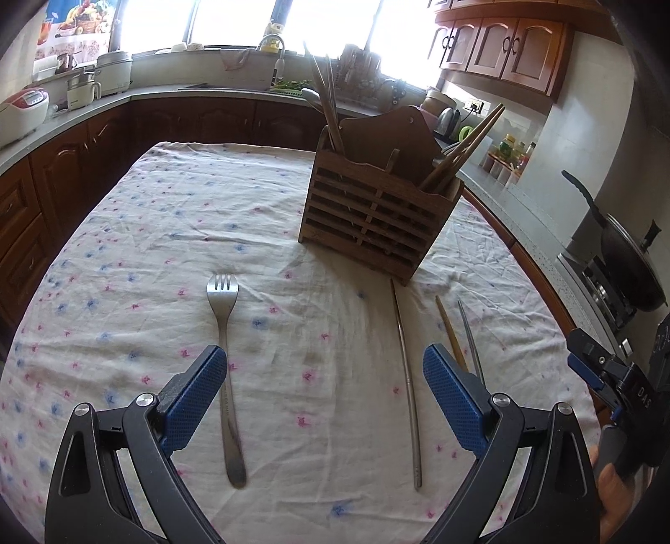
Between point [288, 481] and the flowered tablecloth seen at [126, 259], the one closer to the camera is point [288, 481].
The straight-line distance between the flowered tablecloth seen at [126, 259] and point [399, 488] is 32.5 centimetres.
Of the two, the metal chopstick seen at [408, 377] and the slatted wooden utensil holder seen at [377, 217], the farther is the slatted wooden utensil holder.
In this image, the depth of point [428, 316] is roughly 26.8 centimetres.
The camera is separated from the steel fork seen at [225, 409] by 15.3 centimetres.
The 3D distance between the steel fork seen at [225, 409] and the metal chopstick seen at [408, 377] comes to 15.4 centimetres.
